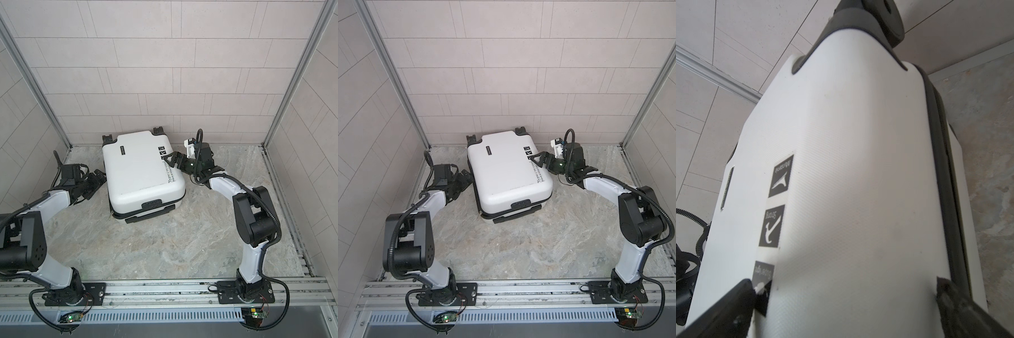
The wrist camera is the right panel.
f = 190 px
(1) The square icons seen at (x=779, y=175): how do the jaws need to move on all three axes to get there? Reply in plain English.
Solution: 0.037 m to the left, 0.038 m up and 0.045 m forward to reach the square icons seen at (x=779, y=175).
